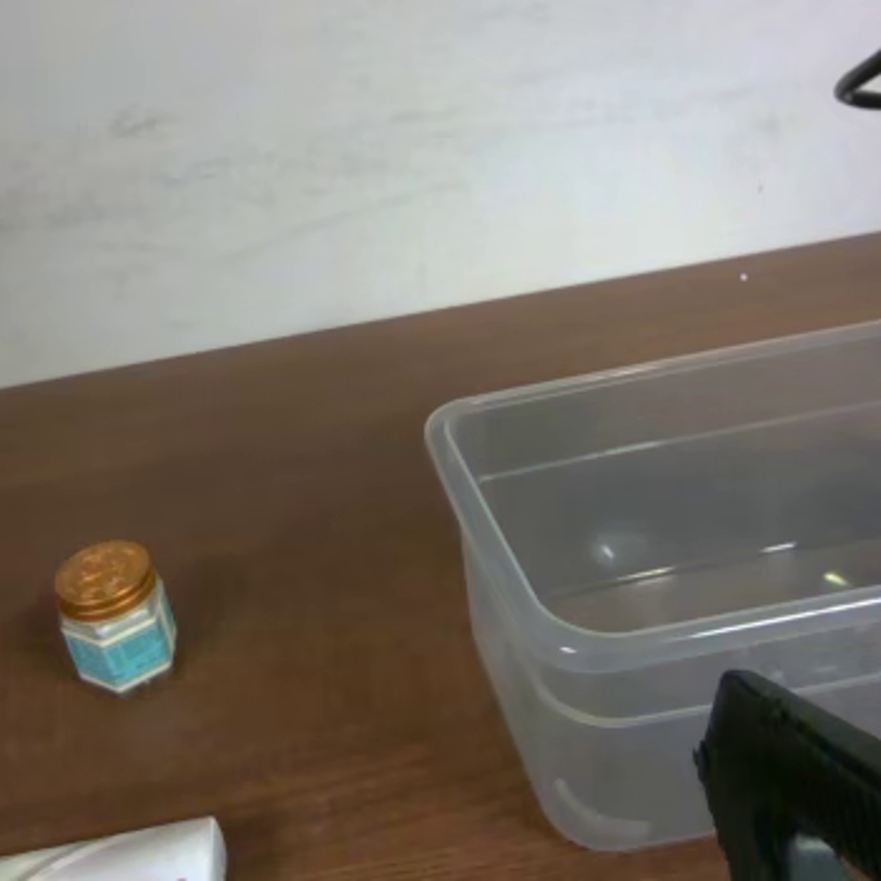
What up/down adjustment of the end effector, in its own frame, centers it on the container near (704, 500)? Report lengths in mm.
It's 100 mm down.

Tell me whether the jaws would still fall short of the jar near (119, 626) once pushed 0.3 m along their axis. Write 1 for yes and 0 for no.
0

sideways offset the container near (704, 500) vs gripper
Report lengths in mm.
158 mm to the right.

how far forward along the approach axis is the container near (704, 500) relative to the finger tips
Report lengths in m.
About 0.216 m along the axis.

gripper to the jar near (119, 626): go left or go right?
Confirmed: left.

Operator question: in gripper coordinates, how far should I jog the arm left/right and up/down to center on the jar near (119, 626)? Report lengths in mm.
Move the gripper 77 mm to the left and 134 mm down.

